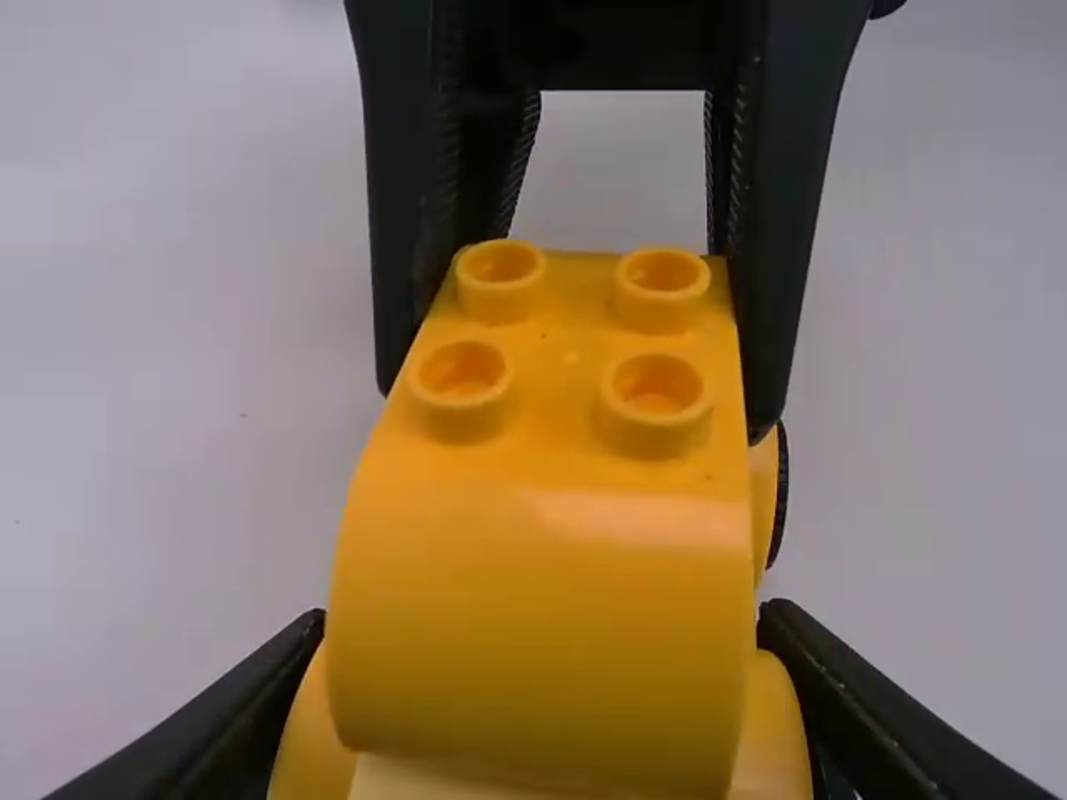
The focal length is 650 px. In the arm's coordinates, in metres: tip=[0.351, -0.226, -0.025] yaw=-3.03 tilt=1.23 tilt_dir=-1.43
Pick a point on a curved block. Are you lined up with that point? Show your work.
Curved block: pixel (544, 627)
Going straight down, the gripper lands at: (551, 642)
Offset right in the picture ≈ 0.003 m
Offset up in the picture ≈ -0.017 m, ignoring height (the point only appears above the landing spot because of the viewpoint)
Picture right, in the arm's axes = (cos(yaw), sin(yaw)) = (cos(-3.03), sin(-3.03)) = (-0.994, -0.111)
Picture up, in the arm's axes = (-sin(yaw), cos(yaw)) = (0.111, -0.994)
Move = offset right · picture right + offset up · picture up = 0.003 · (-0.994, -0.111) + (-0.017) · (0.111, -0.994) = (-0.005, 0.017) m
New position = tip + move = (0.351, -0.226) + (-0.005, 0.017) = (0.346, -0.209) m
Distance to move = √((-0.005)² + 0.017²) = 0.018 m
Lined up (within 0.02 m)? 0.018 < 0.02, so yes
